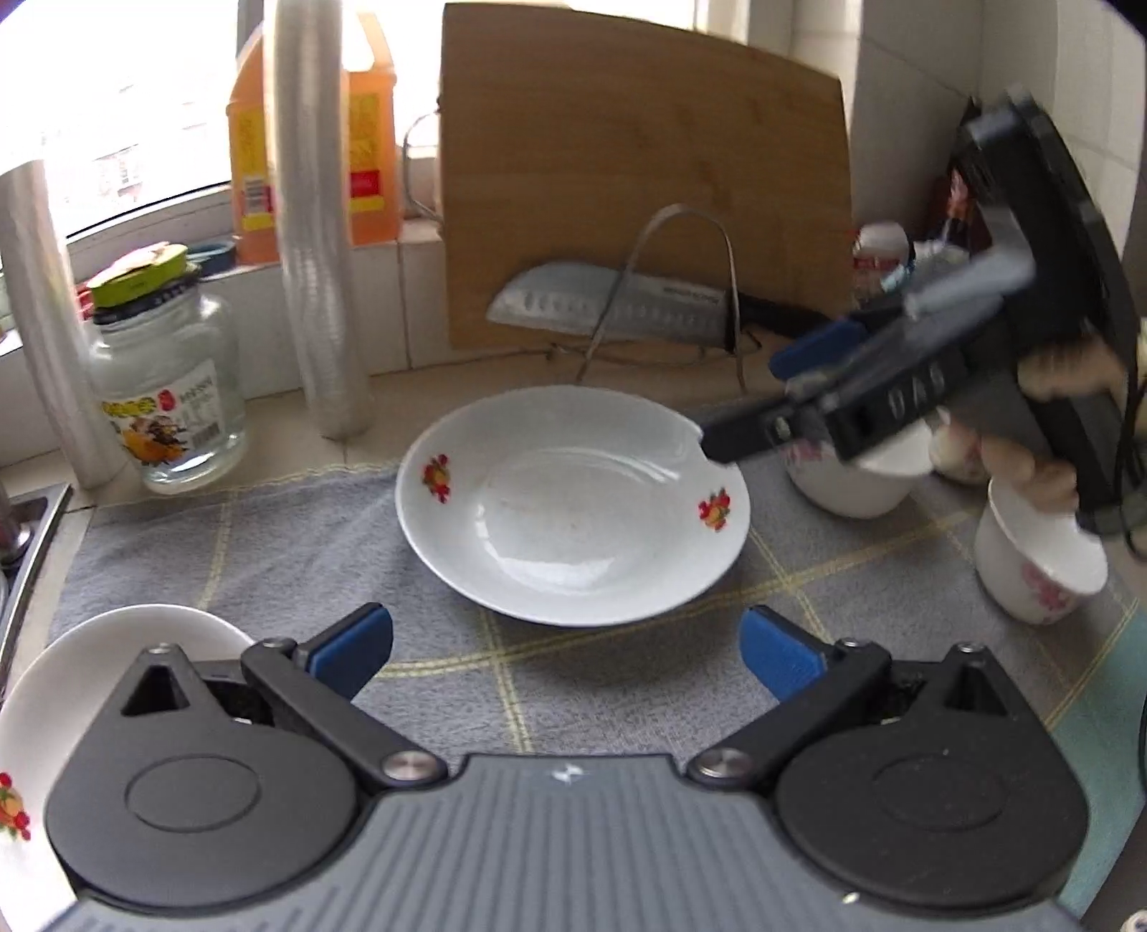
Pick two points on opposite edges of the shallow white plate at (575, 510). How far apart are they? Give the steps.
True span ≈ 17.6 cm
Edges: (396, 506), (750, 506)
Span in the image = 750 − 396 = 354 px
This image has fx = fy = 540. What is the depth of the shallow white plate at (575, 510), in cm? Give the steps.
Distance = focal length × true span / span in the image = 540 × 17.6 / 354 = 26.8 cm
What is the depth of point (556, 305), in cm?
33.6
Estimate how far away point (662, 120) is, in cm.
31.5
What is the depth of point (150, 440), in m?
0.260
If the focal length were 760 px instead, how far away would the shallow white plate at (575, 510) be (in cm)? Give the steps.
Distance = focal length × true span / span in the image = 760 × 17.6 / 354 = 37.8 cm
